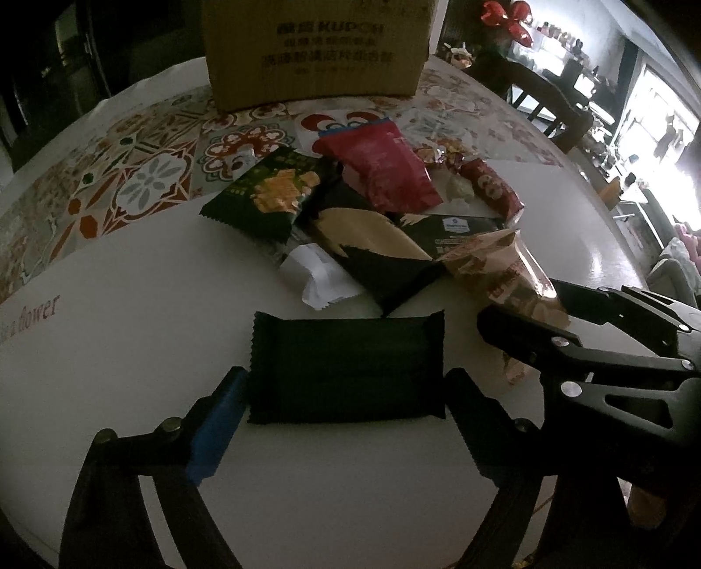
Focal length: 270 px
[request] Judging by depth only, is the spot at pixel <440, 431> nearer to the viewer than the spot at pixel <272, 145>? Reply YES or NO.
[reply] YES
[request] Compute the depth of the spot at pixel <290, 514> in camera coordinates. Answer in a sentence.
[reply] The spot at pixel <290, 514> sits 9.0 centimetres from the camera.
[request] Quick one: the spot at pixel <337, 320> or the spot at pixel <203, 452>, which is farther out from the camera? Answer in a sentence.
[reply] As for the spot at pixel <203, 452> and the spot at pixel <337, 320>, the farther away is the spot at pixel <337, 320>.
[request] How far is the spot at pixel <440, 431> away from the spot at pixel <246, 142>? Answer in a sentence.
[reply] In the real scene, the spot at pixel <440, 431> and the spot at pixel <246, 142> are separated by 24.8 centimetres, point to point.
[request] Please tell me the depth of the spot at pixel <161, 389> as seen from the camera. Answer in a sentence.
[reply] Along the camera's viewing axis, the spot at pixel <161, 389> is 10.7 centimetres out.
